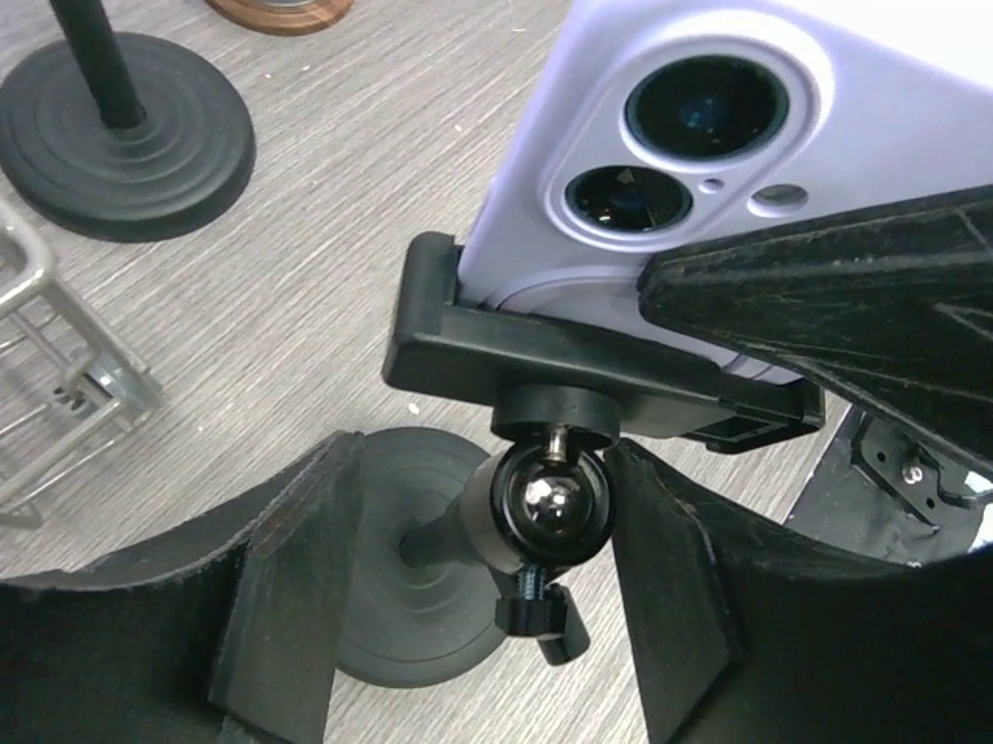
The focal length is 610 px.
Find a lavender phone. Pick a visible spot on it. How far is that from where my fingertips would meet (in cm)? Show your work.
Where the fingertips would meet: pixel (484, 450), depth ≈ 14.9 cm
Lavender phone: pixel (683, 141), depth ≈ 7.0 cm
Ahead = object depth - fingertip depth = 7.0 - 14.9 = -7.9 cm
Right of the fingertips ≈ 2.5 cm
Down from the fingertips ≈ -4.5 cm
Total distance = sqrt(ahead^2 + right^2 + down^2) = sqrt((-7.9)^2 + 2.5^2 + (-4.5)^2) = 9.4 cm
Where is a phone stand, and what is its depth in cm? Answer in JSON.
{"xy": [551, 499], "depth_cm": 11.8}
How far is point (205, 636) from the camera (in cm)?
6.7
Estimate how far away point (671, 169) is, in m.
0.07
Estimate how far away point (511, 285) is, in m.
0.11
